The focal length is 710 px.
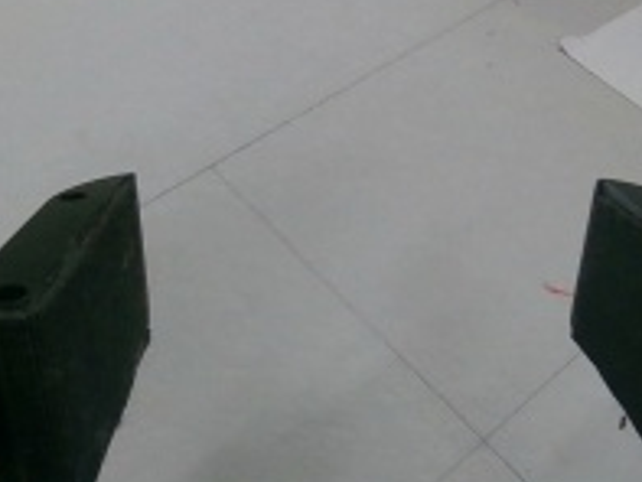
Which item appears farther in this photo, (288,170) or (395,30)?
(395,30)

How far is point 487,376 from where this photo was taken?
5.73 inches

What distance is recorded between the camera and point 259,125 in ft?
0.61

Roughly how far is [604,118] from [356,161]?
6.9cm

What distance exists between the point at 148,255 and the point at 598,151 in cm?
11.6

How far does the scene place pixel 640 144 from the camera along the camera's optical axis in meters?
0.19

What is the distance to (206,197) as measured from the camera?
17.1 centimetres

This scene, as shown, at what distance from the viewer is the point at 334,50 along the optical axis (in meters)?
0.20

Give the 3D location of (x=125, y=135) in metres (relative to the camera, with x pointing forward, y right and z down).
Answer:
(0.183, -0.050, -0.027)

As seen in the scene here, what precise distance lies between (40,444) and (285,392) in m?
0.07

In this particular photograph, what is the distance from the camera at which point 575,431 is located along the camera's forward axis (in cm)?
13.9

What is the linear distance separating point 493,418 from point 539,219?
5.4 cm

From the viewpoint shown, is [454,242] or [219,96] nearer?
[454,242]

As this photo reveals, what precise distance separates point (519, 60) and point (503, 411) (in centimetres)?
10.9

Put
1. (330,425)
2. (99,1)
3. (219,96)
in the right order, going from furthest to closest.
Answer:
(99,1) > (219,96) > (330,425)

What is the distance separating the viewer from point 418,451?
5.33 inches

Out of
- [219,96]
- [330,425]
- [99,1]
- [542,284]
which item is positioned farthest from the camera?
[99,1]

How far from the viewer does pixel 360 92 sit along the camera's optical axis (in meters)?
0.20

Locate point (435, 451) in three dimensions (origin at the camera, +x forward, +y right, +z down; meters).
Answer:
(0.136, 0.022, 0.041)

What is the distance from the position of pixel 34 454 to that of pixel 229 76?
0.452 feet

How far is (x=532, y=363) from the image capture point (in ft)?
0.48

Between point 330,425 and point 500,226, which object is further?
point 500,226

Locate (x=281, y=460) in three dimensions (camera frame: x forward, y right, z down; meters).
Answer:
(0.133, -0.008, 0.042)
